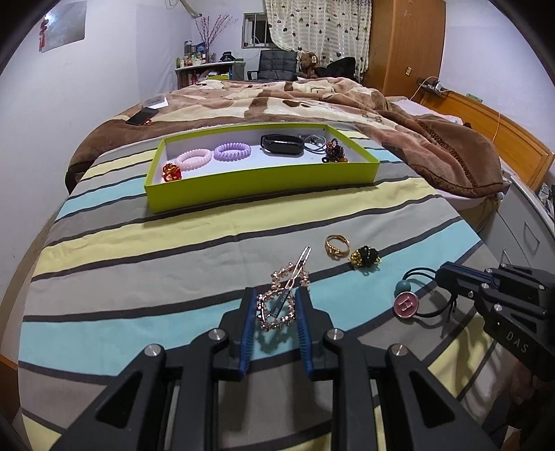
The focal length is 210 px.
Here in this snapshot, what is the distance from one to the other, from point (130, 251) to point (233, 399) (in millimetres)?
148

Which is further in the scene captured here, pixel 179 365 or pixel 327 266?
pixel 327 266

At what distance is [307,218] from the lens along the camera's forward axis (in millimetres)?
202

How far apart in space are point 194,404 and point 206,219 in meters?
0.17

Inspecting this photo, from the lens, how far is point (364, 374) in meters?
0.05

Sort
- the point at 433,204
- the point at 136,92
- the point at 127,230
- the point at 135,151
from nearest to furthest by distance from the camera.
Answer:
the point at 127,230, the point at 433,204, the point at 135,151, the point at 136,92

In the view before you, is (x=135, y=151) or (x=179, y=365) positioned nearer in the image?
(x=179, y=365)

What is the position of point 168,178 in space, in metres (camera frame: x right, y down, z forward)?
(-0.127, -0.072, 0.227)

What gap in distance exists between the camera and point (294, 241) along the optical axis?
181mm

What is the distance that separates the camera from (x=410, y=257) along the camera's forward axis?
175mm

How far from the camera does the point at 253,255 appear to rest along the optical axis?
0.17 m

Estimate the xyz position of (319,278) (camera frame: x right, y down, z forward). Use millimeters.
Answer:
(34, 31, 157)

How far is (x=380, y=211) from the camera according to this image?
0.22 meters

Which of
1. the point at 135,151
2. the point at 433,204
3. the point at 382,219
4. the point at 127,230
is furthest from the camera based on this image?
the point at 135,151

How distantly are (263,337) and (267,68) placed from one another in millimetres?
2698

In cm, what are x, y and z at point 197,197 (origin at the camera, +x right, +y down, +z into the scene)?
(-7.6, -4.1, 19.9)

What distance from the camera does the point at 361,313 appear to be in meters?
0.14

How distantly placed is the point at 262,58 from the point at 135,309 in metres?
2.76

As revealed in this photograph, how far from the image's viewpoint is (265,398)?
95 mm

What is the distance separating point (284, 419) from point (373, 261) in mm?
134

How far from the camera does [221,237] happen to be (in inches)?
7.02

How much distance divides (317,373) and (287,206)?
16.9cm

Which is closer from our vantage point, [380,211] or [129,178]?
[380,211]
